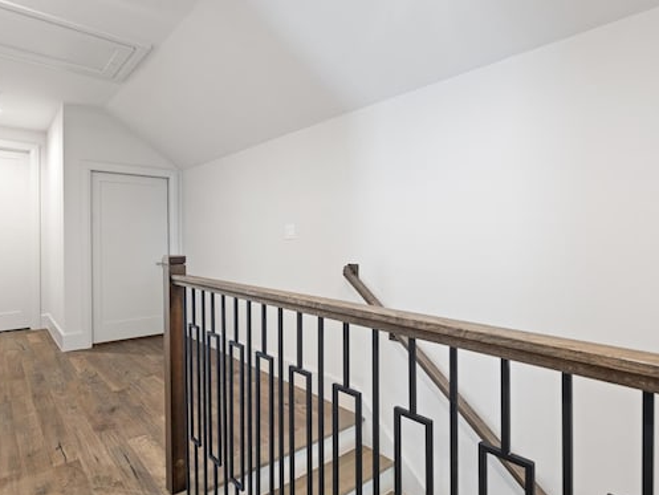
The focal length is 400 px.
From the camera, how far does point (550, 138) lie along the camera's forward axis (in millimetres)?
1689

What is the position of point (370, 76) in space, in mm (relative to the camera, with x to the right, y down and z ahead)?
(226, -953, 2208)

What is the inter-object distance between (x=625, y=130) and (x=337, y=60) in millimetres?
1415

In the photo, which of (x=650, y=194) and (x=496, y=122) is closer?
(x=650, y=194)

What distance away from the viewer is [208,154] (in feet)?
13.2

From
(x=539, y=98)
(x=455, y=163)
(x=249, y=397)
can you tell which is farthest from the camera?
(x=455, y=163)

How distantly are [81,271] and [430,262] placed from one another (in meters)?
3.59

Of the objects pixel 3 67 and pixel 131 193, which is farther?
pixel 131 193

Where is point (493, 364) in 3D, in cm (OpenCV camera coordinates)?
(79, 56, 195)

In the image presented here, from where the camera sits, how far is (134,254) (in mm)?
4476

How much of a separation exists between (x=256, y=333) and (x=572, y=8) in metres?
3.32

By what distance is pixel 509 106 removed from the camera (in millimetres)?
1822

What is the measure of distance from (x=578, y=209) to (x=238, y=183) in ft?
9.30

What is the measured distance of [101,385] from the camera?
120 inches

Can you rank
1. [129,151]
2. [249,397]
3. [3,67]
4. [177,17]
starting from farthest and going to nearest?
1. [129,151]
2. [3,67]
3. [177,17]
4. [249,397]

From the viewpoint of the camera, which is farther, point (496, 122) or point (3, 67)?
point (3, 67)

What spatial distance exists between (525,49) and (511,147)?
42 centimetres

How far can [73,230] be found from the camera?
3952mm

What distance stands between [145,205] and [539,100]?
415 centimetres

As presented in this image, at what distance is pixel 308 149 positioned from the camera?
114 inches

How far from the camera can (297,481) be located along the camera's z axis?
89.0 inches

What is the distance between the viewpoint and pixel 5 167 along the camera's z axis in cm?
461

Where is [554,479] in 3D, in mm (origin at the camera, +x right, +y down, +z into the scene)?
(976, 1006, 1772)
